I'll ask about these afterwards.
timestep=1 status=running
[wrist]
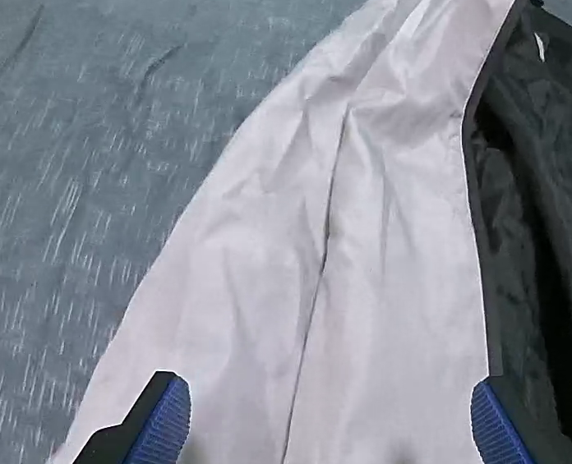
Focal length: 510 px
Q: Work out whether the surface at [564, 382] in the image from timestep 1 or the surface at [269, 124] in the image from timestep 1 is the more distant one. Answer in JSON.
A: {"estimate": "surface at [269, 124] in the image from timestep 1"}
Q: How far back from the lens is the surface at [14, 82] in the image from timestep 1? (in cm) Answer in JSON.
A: {"estimate_cm": 30.9}
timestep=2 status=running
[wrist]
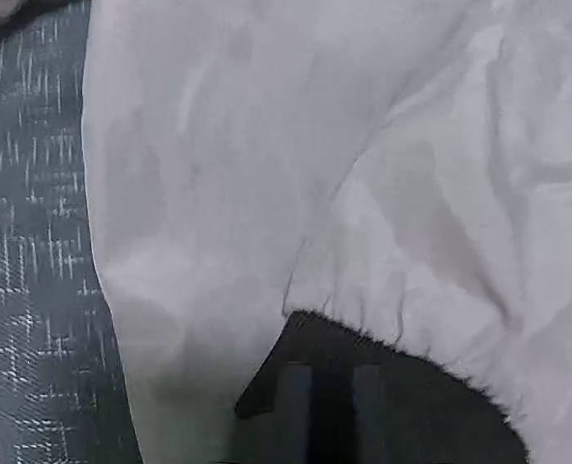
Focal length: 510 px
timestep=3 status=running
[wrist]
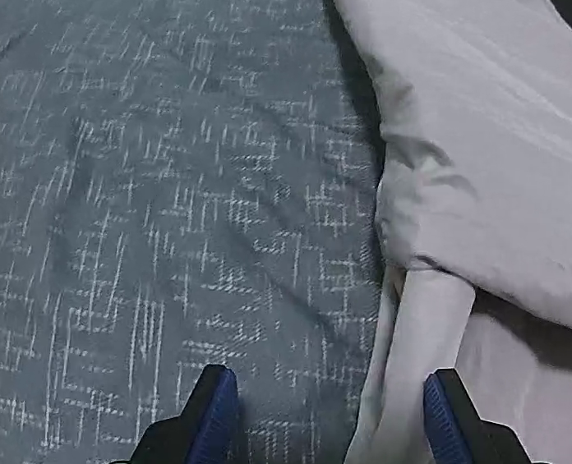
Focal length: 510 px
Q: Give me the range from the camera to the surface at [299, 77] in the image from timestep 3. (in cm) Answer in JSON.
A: {"estimate_cm": 22.6}
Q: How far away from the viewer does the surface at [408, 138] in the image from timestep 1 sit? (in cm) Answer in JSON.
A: {"estimate_cm": 29.9}
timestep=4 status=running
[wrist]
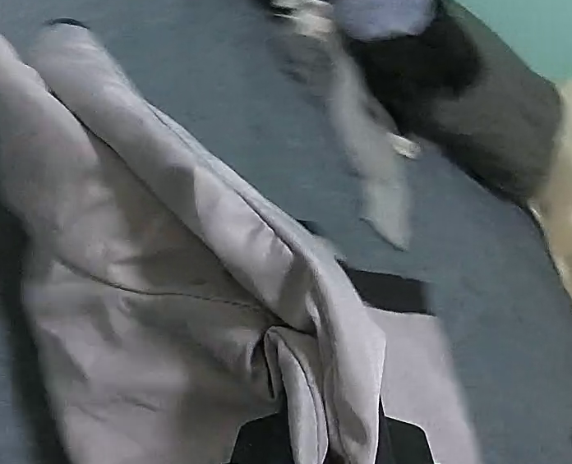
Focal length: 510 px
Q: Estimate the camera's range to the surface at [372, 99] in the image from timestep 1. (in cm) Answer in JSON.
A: {"estimate_cm": 29.8}
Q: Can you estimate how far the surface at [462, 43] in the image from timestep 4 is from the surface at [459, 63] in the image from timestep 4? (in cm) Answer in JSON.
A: {"estimate_cm": 4.1}
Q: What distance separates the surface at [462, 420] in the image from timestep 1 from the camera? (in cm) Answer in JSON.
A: {"estimate_cm": 19.7}
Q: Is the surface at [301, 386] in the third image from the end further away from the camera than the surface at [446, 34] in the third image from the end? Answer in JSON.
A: {"estimate": false}
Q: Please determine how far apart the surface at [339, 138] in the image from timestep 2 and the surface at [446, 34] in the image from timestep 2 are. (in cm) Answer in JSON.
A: {"estimate_cm": 9.4}
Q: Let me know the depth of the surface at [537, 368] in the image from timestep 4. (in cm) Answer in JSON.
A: {"estimate_cm": 75.4}
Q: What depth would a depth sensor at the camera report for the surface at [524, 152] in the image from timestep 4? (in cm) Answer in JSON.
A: {"estimate_cm": 108.8}
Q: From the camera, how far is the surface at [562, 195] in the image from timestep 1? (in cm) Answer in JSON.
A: {"estimate_cm": 25.9}
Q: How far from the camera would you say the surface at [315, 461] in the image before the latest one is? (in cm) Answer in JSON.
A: {"estimate_cm": 14.1}
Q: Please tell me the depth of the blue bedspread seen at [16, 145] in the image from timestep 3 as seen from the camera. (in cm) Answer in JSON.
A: {"estimate_cm": 19.6}
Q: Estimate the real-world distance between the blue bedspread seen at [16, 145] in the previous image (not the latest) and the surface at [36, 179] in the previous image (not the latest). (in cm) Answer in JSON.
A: {"estimate_cm": 2.6}
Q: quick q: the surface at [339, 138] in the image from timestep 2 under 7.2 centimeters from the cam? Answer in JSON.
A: {"estimate": false}
